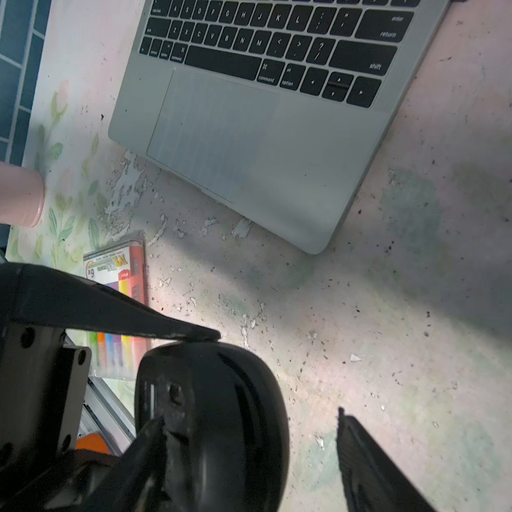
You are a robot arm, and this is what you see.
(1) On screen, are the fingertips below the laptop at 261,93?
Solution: Yes.
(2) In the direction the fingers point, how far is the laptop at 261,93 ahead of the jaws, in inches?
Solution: That'd be 8.0 inches.
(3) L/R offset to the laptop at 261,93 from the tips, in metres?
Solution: 0.012 metres to the right to line up with the laptop at 261,93.
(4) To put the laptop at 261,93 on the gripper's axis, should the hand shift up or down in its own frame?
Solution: In the gripper's own frame, the vertical direction toward the laptop at 261,93 is up.
